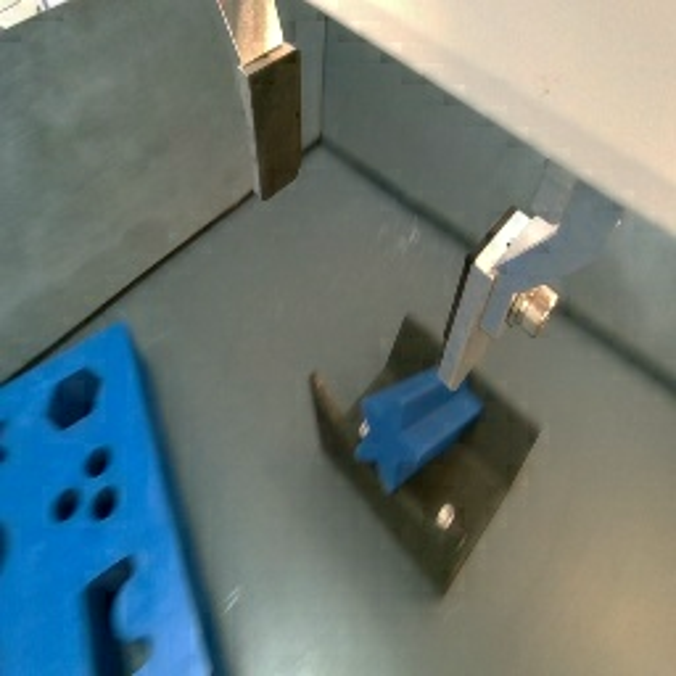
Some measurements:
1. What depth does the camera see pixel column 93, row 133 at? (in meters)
0.417 m
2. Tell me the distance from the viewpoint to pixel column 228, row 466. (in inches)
13.0 in
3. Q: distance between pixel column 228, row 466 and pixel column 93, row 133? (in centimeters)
29.6 cm
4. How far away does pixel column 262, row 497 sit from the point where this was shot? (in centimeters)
31.6 cm
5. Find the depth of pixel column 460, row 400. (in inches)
11.7 in
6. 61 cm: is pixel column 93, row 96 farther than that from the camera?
Nope
